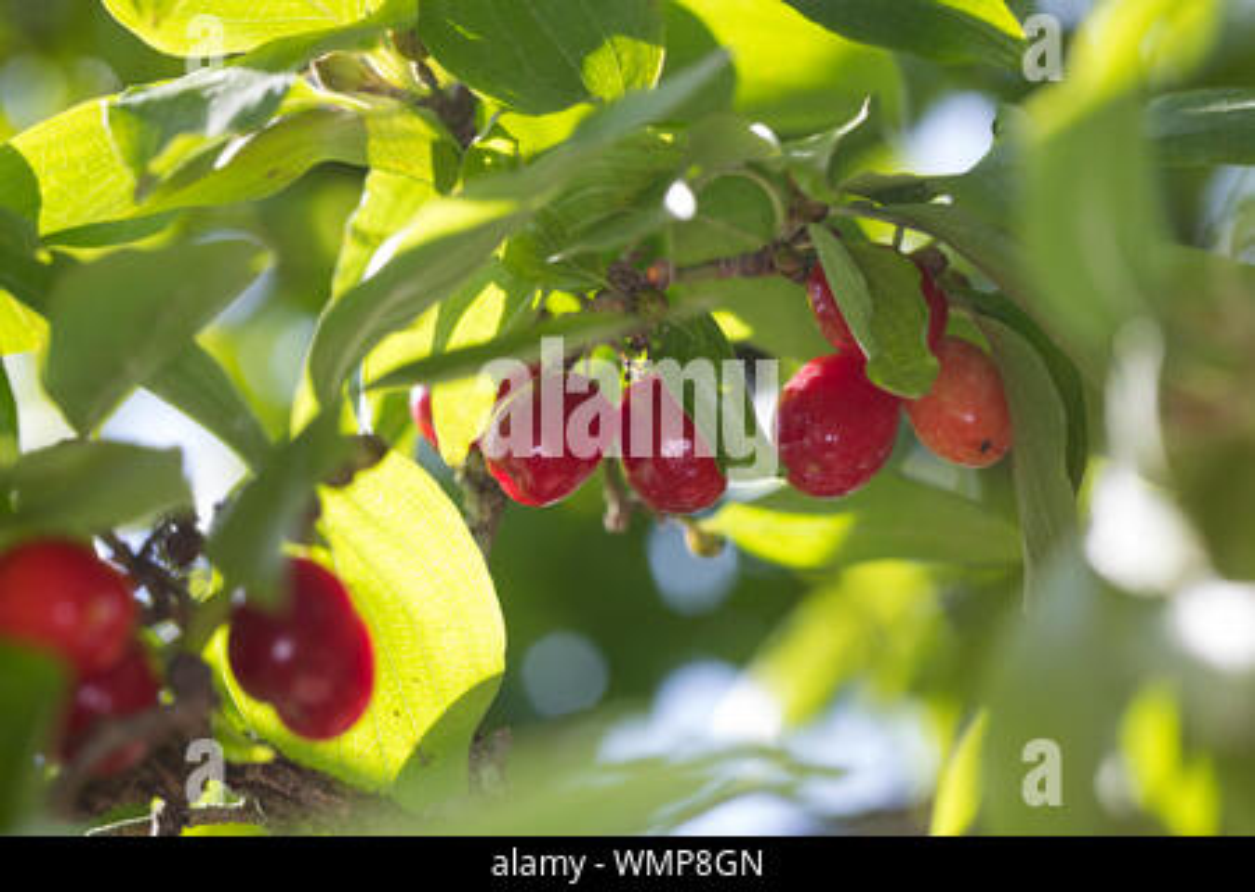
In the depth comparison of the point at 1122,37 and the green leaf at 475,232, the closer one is the point at 1122,37.
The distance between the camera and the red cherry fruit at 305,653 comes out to 207 millimetres.
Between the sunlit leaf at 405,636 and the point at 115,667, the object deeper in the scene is the sunlit leaf at 405,636.
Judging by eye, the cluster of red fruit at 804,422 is 262 millimetres from the camera.
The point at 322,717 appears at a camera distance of 212 millimetres.
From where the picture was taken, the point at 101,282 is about 188 millimetres away.
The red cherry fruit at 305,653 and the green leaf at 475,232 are 44 millimetres apart.
